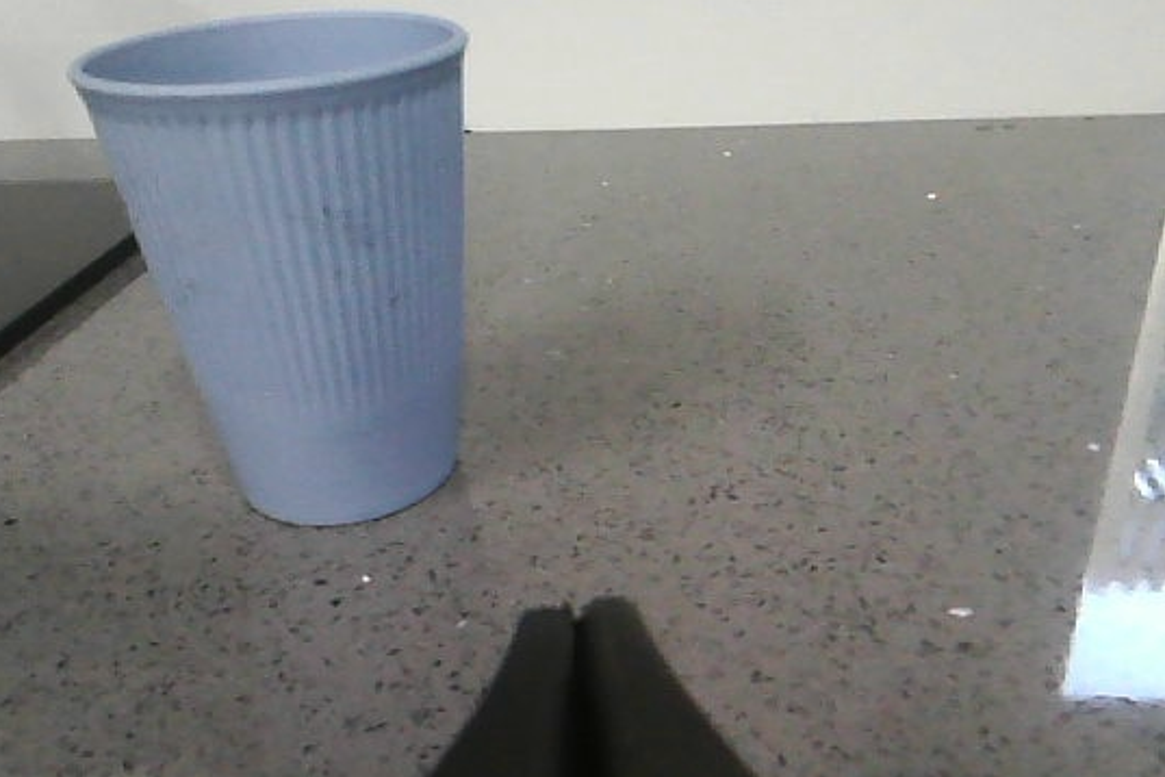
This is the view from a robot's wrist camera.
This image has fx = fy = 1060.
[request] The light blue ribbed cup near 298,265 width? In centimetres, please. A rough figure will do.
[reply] 7
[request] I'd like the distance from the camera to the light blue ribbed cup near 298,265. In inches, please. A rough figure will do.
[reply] 8
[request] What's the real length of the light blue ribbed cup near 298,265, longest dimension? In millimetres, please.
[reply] 120
